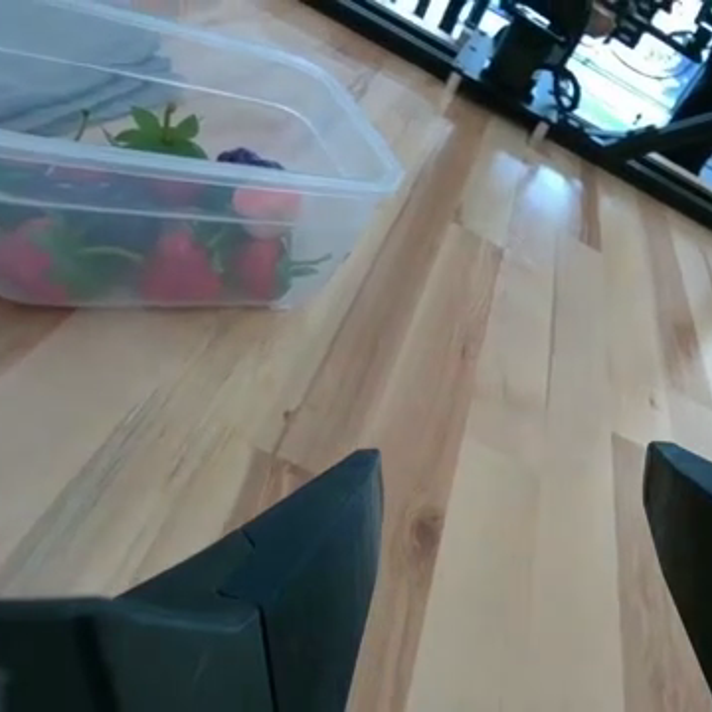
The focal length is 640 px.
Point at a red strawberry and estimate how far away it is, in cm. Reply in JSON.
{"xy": [178, 277], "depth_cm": 26.4}
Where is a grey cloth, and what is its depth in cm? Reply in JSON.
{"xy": [20, 91], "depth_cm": 28.3}
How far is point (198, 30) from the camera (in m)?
0.299
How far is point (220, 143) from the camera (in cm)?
34.6
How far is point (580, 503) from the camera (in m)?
0.318
